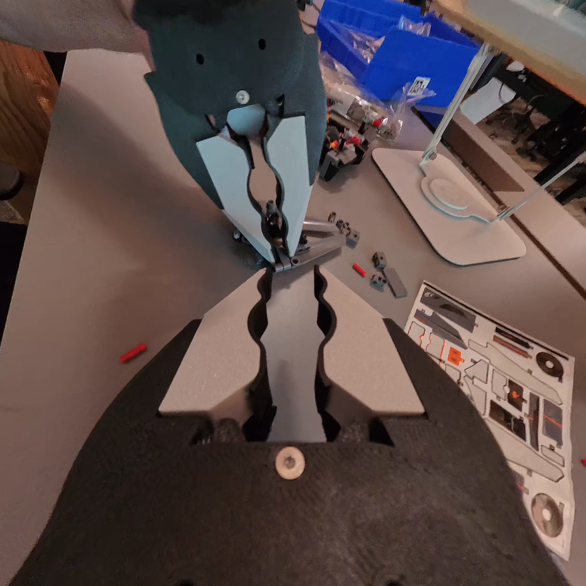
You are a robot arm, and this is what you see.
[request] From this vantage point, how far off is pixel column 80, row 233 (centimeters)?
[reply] 19.6
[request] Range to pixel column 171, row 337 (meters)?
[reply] 0.174
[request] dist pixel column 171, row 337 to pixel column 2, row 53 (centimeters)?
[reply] 64.5
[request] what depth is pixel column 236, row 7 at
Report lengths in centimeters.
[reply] 10.9
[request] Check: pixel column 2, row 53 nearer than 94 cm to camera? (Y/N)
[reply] Y.
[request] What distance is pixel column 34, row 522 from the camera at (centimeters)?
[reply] 11.6
